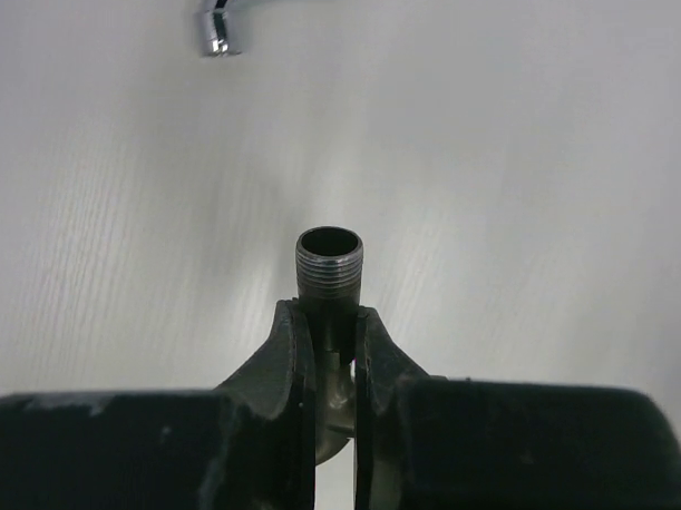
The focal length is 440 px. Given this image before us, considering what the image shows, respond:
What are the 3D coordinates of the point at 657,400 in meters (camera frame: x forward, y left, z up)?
(0.344, -0.255, -0.117)

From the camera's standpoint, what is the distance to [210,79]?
0.232m

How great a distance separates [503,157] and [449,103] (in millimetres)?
49

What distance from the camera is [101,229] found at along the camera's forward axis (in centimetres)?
23.8

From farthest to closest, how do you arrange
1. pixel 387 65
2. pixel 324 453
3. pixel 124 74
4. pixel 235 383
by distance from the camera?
pixel 387 65
pixel 124 74
pixel 324 453
pixel 235 383

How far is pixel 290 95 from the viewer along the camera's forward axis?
9.52 inches

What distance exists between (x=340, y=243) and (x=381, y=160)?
13.9 centimetres

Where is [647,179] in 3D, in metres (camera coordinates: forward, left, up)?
(0.297, -0.211, 0.052)

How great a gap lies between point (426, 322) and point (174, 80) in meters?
0.206

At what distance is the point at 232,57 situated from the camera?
23.2 centimetres

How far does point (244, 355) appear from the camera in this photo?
10.60 inches

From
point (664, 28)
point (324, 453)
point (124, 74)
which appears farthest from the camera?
point (664, 28)

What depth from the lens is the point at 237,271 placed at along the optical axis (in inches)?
10.12

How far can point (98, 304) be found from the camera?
0.246 m

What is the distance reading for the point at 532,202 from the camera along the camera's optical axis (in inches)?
11.19

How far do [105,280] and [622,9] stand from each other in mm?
349

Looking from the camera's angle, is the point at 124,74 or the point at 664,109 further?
the point at 664,109

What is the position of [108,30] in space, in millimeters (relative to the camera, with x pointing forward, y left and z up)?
(218, 115, 112)

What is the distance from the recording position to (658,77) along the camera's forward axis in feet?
0.929

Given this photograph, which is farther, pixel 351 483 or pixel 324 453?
pixel 351 483

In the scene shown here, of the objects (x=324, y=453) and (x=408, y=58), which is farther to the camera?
(x=408, y=58)

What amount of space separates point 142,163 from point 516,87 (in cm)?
22.2

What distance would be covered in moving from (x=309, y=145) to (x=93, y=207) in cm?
12.2
